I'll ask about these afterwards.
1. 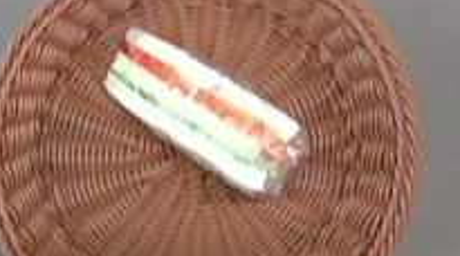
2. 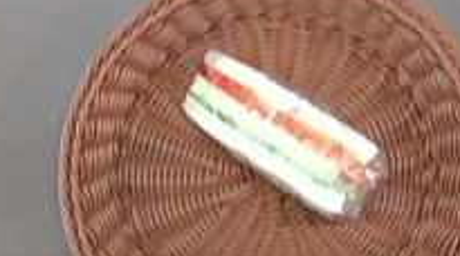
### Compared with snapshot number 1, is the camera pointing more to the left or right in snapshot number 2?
Left

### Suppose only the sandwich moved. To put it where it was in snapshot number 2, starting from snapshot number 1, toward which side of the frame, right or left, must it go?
Right

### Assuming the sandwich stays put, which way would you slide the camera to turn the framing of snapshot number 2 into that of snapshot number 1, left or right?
Right

